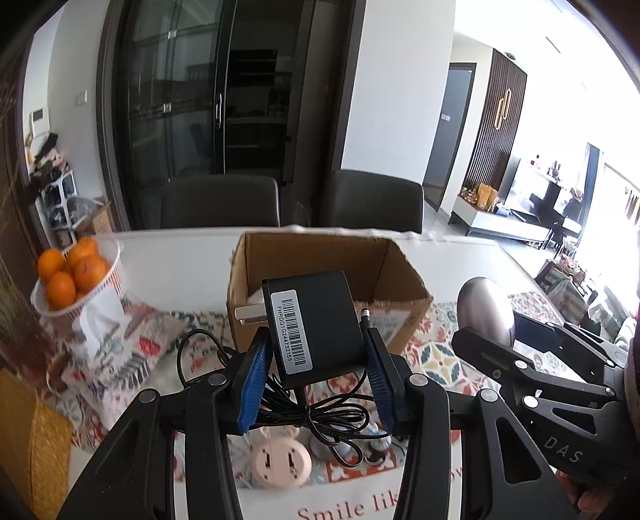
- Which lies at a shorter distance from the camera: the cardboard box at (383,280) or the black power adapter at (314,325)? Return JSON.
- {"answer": "black power adapter"}
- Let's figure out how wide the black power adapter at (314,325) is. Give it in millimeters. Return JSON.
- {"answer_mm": 41}
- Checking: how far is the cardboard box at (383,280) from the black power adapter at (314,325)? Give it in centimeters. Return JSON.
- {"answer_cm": 32.2}
